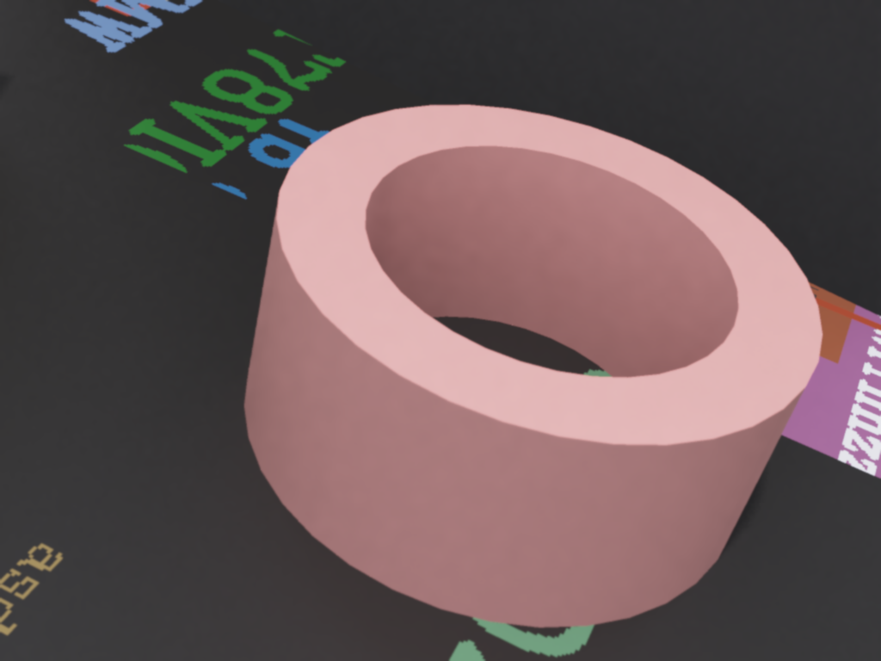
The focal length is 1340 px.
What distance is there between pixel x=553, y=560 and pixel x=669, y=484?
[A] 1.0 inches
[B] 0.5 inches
A
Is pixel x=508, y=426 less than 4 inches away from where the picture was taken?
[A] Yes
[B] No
B
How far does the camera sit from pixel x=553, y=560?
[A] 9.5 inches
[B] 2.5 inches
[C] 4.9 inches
A
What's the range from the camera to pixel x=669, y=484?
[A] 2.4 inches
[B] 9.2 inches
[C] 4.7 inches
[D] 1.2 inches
B
